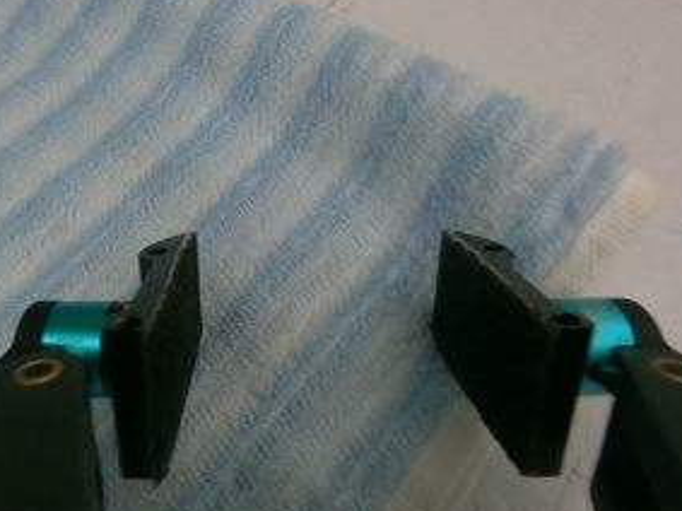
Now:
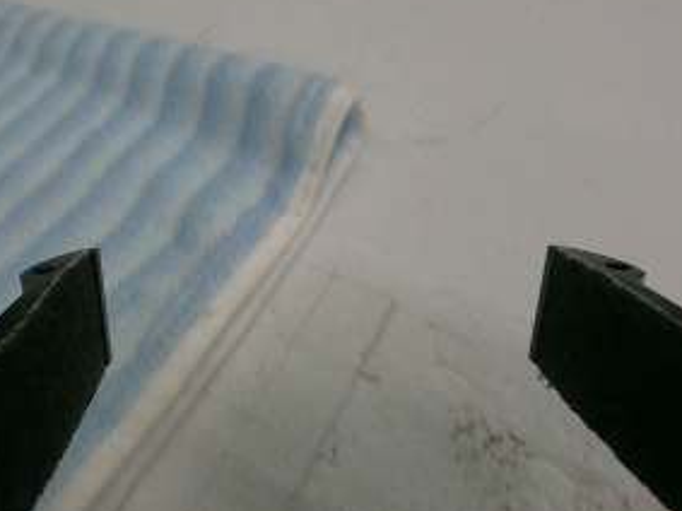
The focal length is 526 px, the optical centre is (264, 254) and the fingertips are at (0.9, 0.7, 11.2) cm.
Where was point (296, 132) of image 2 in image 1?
[542, 229]
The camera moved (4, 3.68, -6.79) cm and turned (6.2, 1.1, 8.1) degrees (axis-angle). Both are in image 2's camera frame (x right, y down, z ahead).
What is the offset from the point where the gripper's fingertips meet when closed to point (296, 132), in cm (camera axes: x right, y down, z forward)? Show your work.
Same point in image 1: (542, 229)
Lens distortion: small
Corrected for the turn = (542, 229) rotated by (-6.2, -1.1, -8.1) degrees = (526, 248)
Shift in x = 526 - 296 = 230 px
Pixels from centre = 526 - 264 = 262 px
Depth = (focal length * move right - pixels from centre * move ahead) / shift = (526 * 4 - 262 * (-6.79)) / 230 = (2104 - (-1778.98)) / 230 = 3882.98 / 230 = 16.9 cm
Right of the camera = (x - centre x) * depth / focal length = (296 - 264) * 16.9 / 526 = 1.0 cm
Down from the camera = (y - centre y) * depth / focal length = (132 - 254) * 16.9 / 526 = -3.9 cm
Offset = (right, down, depth) - fingertips = (1.0, -3.9, 16.9) - (0.9, 0.7, 11.2) = (0.1, -4.6, 5.7) cm
Between the fingers? no
